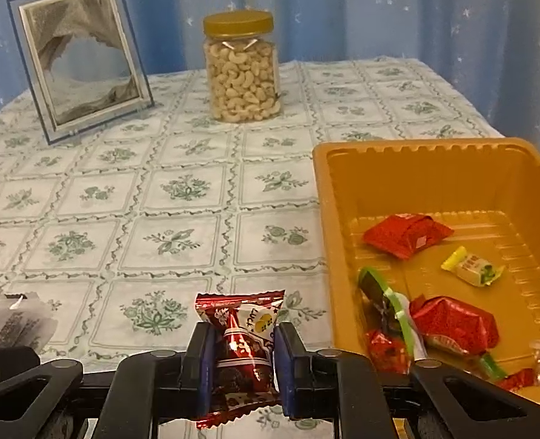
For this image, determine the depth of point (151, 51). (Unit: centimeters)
86.1 centimeters
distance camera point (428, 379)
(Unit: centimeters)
8.2 centimeters
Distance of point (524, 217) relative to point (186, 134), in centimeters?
40.4 centimeters
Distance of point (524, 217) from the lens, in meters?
0.362 meters
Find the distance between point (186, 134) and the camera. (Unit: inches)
22.2 inches
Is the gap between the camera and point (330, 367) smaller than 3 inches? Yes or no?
no
